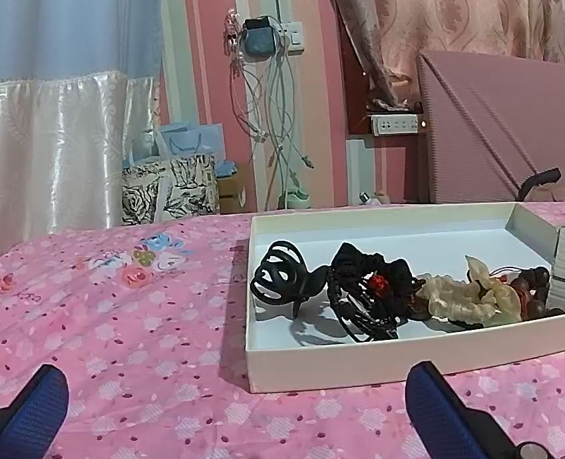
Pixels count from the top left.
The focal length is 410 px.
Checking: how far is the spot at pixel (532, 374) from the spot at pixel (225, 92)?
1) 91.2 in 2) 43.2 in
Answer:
2)
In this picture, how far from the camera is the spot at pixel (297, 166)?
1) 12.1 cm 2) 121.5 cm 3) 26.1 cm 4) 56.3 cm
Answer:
2)
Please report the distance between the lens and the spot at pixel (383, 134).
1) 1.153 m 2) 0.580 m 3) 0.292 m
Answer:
1)
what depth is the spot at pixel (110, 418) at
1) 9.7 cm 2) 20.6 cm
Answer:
2)
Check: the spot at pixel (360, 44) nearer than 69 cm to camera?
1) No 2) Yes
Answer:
1)
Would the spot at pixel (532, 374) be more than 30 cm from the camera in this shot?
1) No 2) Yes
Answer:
1)
